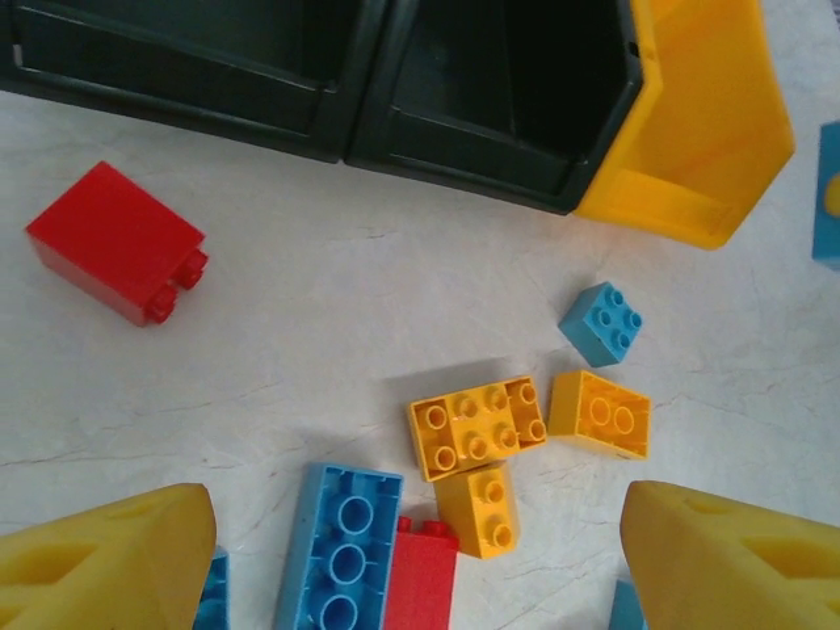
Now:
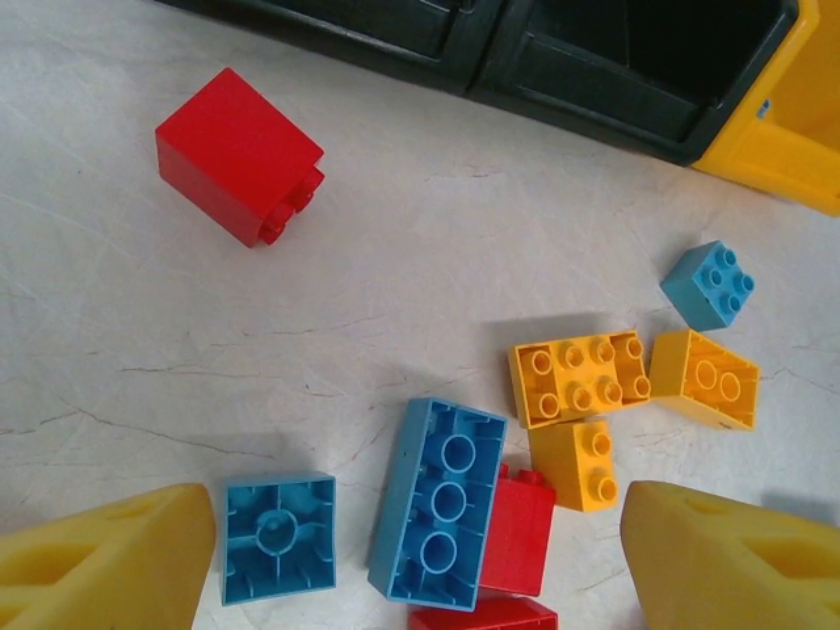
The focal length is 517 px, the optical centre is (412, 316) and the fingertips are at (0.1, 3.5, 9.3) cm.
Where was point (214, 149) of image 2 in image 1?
[89, 242]
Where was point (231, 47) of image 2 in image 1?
[116, 130]
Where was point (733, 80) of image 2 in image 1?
[596, 139]
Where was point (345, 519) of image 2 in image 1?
[250, 589]
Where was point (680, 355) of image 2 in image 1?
[574, 395]
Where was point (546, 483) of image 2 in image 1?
[450, 532]
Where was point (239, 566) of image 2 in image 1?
out of view
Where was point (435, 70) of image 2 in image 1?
[308, 144]
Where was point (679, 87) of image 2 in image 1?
[552, 146]
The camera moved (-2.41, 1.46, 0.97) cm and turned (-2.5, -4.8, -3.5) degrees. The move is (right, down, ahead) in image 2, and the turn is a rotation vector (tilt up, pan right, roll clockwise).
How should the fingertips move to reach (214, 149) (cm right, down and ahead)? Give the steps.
In image 1: (89, 242)
Lens distortion: small
Without the rotation = (89, 242) rotated by (2.5, 4.8, 3.5) degrees = (150, 205)
Disparity in x = 150 - 214 = -64 px
Pixels from centre = 150 - 412 = -262 px
Depth = (focal length * move right - pixels from centre * move ahead) / disparity = (517 * (-2.41) - (-262) * 0.97) / (-64) = (-1245.97 - (-254.14)) / (-64) = -991.83 / (-64) = 15.5 cm
Right of the camera = (x - centre x) * depth / focal length = (214 - 412) * 15.5 / 517 = -5.9 cm
Down from the camera = (y - centre y) * depth / focal length = (149 - 316) * 15.5 / 517 = -5.0 cm
Offset = (right, down, depth) - fingertips = (-5.9, -5.0, 15.5) - (0.1, 3.5, 9.3) = (-6.0, -8.5, 6.2) cm
Between the fingers? no
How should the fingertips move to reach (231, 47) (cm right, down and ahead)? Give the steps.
In image 1: (116, 130)
Lens distortion: small
Without the rotation = (116, 130) rotated by (2.5, 4.8, 3.5) degrees = (179, 96)
Disparity in x = 179 - 231 = -52 px
Pixels from centre = 179 - 412 = -233 px
Depth = (focal length * move right - pixels from centre * move ahead) / disparity = (517 * (-2.41) - (-233) * 0.97) / (-52) = (-1245.97 - (-226.01)) / (-52) = -1019.96 / (-52) = 19.6 cm
Right of the camera = (x - centre x) * depth / focal length = (231 - 412) * 19.6 / 517 = -6.9 cm
Down from the camera = (y - centre y) * depth / focal length = (47 - 316) * 19.6 / 517 = -10.2 cm
Offset = (right, down, depth) - fingertips = (-6.9, -10.2, 19.6) - (0.1, 3.5, 9.3) = (-7.0, -13.7, 10.3) cm
Between the fingers? no
